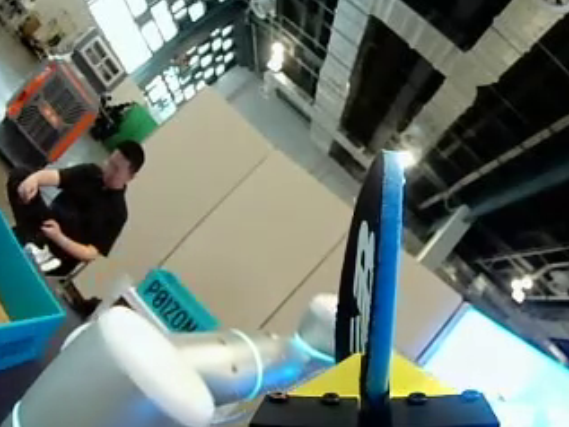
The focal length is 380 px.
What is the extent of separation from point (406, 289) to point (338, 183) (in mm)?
4957

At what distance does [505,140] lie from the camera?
416.4 cm

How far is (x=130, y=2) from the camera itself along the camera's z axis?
4833 mm

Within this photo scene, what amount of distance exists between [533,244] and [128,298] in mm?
5600

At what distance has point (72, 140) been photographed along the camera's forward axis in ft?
10.740

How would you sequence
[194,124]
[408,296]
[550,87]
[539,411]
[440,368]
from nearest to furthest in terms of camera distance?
[539,411], [440,368], [408,296], [194,124], [550,87]

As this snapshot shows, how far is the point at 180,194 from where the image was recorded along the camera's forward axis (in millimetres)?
2522

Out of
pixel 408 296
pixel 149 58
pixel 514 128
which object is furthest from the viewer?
pixel 149 58

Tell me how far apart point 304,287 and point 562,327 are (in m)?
5.816

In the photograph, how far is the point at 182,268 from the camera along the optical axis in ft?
7.804

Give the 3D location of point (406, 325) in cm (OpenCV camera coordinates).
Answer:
(67.8, 65.1, 203.0)

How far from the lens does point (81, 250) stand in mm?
1785

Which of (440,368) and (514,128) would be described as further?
(514,128)

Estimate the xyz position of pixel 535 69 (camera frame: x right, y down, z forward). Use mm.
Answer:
(2518, -1542, 3090)

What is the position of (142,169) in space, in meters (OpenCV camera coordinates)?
(-1.033, -0.303, 2.590)

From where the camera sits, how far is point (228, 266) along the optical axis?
235.1 cm

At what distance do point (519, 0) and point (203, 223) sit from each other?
3.216 metres

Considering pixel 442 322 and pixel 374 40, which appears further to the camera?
pixel 374 40

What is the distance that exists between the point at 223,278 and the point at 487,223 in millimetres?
4865

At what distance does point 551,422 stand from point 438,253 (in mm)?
4526

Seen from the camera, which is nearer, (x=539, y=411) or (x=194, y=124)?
(x=539, y=411)

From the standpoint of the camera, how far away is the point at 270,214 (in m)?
2.421

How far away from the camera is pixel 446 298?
2033mm
